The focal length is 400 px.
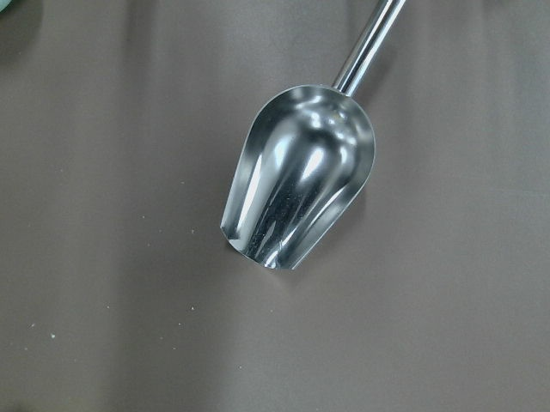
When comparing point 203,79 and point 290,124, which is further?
point 203,79

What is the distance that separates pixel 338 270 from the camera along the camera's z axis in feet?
1.067

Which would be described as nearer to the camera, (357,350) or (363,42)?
(363,42)

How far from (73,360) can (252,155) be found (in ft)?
0.727

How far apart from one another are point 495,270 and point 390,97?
167mm

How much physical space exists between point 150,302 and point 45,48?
0.242 m

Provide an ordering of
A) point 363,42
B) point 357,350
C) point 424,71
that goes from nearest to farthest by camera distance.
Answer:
point 363,42 < point 357,350 < point 424,71

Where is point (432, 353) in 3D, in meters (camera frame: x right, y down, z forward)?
(0.125, 0.119, 0.317)

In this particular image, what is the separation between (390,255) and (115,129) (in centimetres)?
25.5

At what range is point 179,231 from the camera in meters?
0.332

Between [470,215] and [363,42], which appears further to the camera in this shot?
[470,215]

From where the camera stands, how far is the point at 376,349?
0.318 metres

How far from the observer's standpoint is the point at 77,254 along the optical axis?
33.2 centimetres

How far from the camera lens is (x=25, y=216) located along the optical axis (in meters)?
0.336

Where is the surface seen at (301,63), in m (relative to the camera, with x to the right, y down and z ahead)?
(0.022, -0.123, 0.344)

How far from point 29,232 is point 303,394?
0.264m

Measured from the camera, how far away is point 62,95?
0.345 meters

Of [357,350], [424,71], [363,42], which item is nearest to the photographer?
[363,42]

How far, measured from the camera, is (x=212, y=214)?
0.332m

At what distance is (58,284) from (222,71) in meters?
0.226

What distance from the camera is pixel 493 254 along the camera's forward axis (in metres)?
0.323

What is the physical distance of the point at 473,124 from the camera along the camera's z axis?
1.096 ft

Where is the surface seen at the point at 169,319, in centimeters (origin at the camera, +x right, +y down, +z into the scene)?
(-8.7, 9.4, 32.4)
